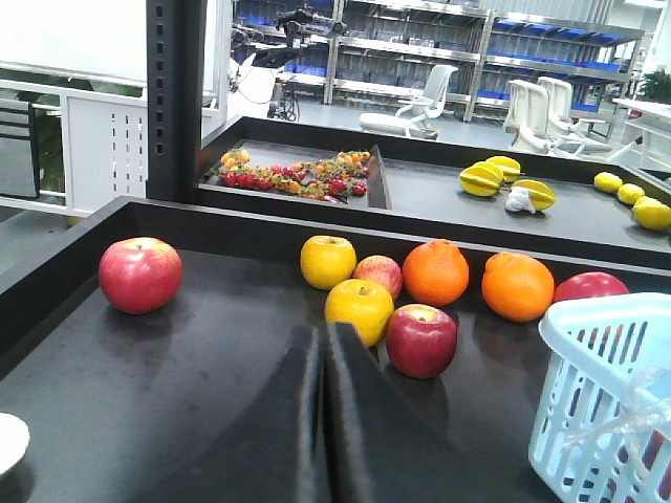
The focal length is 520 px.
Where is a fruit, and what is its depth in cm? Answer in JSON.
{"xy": [362, 303], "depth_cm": 61.5}
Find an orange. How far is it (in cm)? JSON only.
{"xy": [436, 266], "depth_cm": 72.4}
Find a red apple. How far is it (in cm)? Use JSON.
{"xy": [420, 330], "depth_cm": 57.5}
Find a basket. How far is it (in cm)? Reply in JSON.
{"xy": [606, 341], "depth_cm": 50.0}
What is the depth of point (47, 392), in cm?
50.3
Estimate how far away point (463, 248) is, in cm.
80.3
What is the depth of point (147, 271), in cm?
60.7
